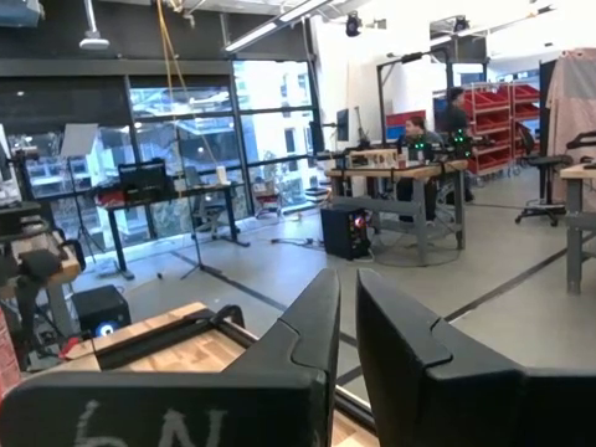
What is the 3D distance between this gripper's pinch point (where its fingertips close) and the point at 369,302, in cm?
2.3

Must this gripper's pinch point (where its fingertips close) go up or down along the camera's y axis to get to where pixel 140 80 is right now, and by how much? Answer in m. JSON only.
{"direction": "up", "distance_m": 1.494}

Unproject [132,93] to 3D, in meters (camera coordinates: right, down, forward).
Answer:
(-1.685, -1.323, 4.166)

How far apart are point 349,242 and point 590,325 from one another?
181.3 centimetres

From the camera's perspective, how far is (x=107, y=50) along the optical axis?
13.252 feet

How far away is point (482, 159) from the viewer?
4.329m

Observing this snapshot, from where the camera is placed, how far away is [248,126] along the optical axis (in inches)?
186.17

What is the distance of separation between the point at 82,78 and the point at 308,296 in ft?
15.219

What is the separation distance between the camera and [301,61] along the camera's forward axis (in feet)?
16.236

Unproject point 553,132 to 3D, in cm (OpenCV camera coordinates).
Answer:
(212.3, -75.9, 324.3)

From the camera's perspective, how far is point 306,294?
8.7cm

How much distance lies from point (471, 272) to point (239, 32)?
3.613 m

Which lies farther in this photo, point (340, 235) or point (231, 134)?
point (231, 134)

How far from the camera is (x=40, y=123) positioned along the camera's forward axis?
384.1cm

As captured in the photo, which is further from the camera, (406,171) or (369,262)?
(369,262)

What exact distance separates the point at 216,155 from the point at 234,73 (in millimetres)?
948

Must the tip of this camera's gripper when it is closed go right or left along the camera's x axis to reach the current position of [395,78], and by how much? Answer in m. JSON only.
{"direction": "right", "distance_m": 1.022}

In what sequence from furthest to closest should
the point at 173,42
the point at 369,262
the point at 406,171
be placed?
the point at 173,42, the point at 369,262, the point at 406,171

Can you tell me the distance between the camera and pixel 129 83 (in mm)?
4154

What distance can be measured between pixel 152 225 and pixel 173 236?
0.246 meters

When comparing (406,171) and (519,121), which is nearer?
(406,171)

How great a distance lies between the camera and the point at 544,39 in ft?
14.828

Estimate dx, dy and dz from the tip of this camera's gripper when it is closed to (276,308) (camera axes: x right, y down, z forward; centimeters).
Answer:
(-15.4, 53.6, 253.7)

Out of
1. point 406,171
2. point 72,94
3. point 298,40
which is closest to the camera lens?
point 406,171

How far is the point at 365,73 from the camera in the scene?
4.411 metres

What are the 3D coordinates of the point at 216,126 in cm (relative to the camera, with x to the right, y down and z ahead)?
(-90.7, -109.3, 456.7)

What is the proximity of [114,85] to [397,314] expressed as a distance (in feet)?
15.245
